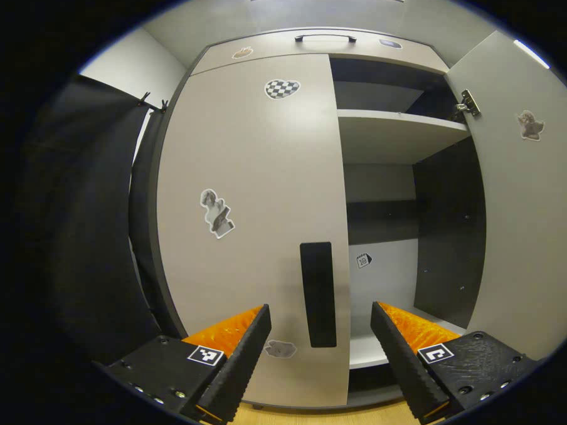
Depth to pixel (433, 238), please. I need it in millimeters. Leave out the unit.

363

Depth to pixel (270, 192), please. I need it in millimeters. Leave out the unit.

225

Depth to pixel (429, 337), please. I need it in millimeters. Leave out the unit.

66

